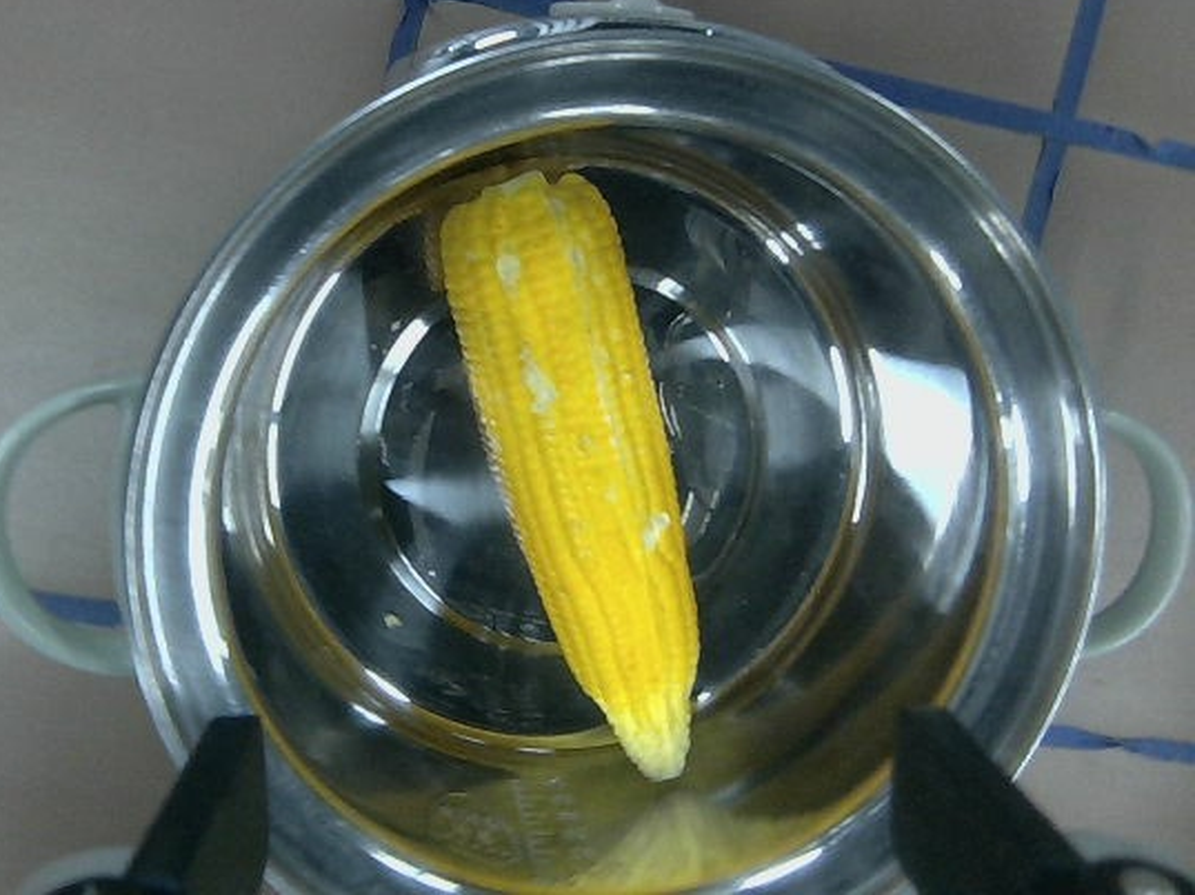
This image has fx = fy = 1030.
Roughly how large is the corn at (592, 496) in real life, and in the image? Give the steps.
Real size ≈ 18.5 cm
Endpoints: (511, 182), (665, 777)
Size in the image = √((665 - 511)² + (777 - 182)²) = 615 px
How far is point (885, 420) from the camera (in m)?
0.311
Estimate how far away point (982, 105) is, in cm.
37.8
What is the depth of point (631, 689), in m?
0.303
